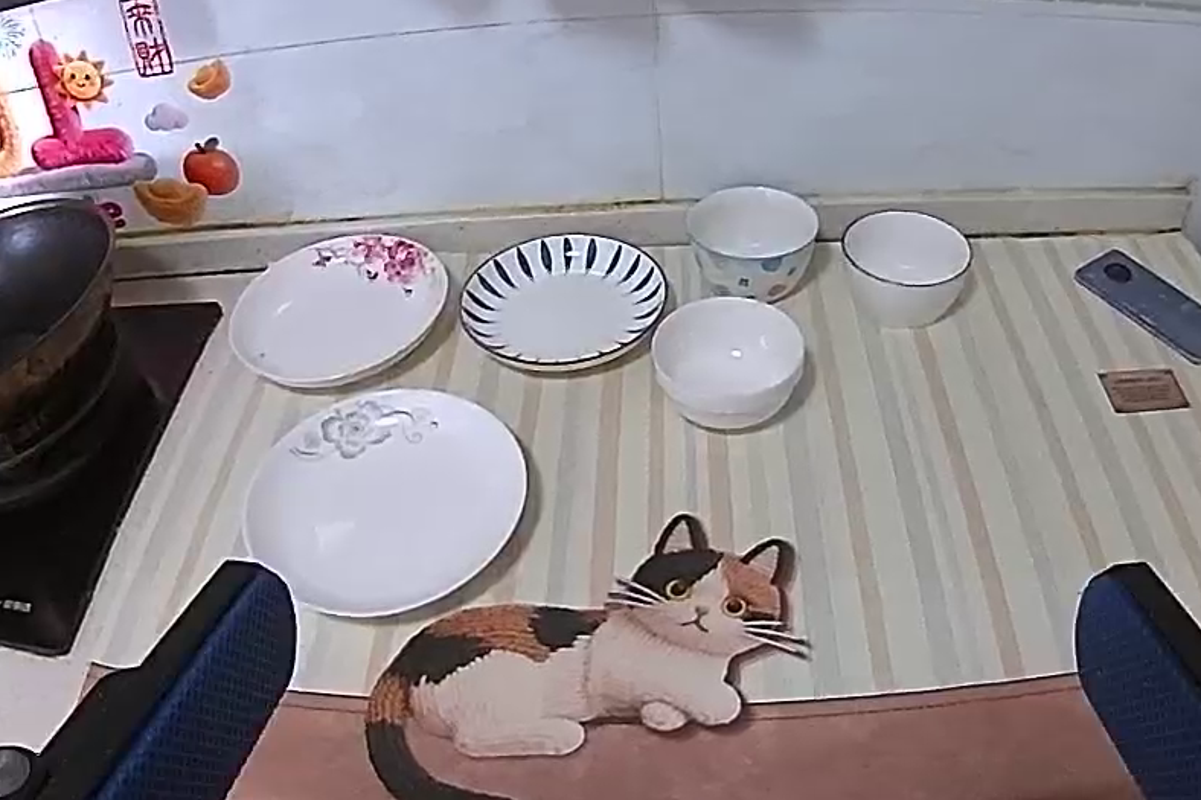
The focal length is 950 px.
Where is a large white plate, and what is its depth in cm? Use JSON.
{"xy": [386, 503], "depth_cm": 64.0}
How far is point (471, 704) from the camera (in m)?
0.515
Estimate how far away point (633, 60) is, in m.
0.771
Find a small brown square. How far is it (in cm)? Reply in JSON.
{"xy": [1145, 392], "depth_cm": 70.6}
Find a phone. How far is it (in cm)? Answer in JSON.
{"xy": [1154, 305], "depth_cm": 78.2}
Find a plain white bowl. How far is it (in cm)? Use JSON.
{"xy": [729, 363], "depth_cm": 73.2}
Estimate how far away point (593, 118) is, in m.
0.805
